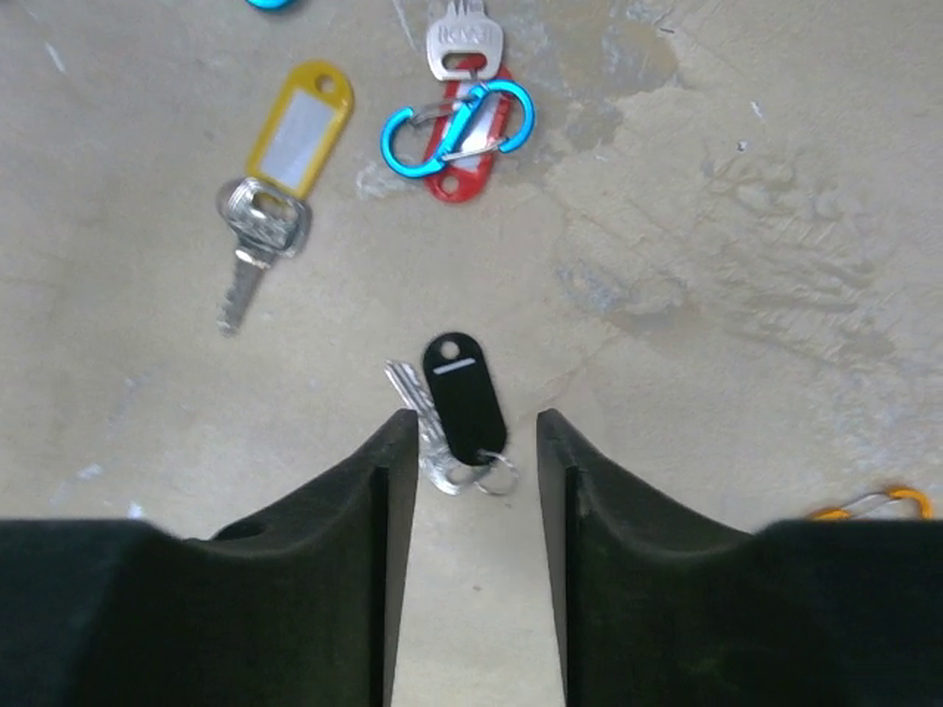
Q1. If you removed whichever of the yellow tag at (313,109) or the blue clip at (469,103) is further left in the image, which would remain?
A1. the blue clip

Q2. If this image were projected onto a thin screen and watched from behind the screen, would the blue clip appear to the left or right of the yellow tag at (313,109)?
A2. left

